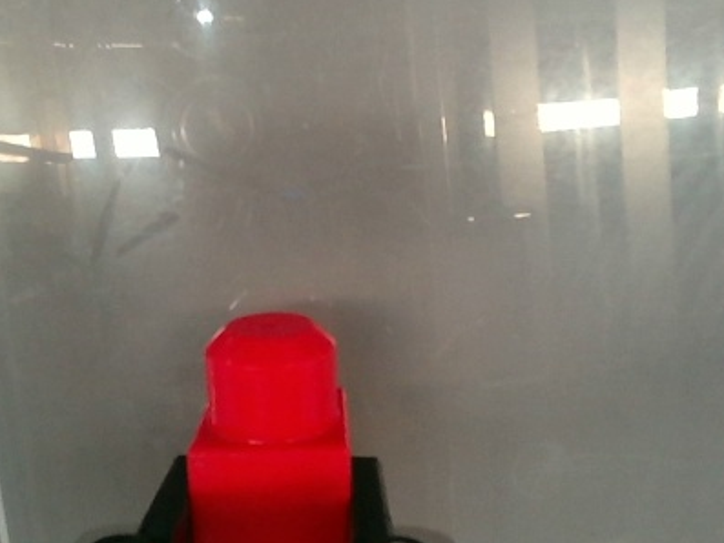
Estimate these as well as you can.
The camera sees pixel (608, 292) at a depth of 17.1cm.
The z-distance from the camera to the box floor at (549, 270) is 17.0cm.
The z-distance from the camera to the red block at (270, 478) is 13.1cm.
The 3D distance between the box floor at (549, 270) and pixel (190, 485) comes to 9.5cm.
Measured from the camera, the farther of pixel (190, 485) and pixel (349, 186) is pixel (349, 186).
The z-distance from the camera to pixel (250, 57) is 15.8cm.
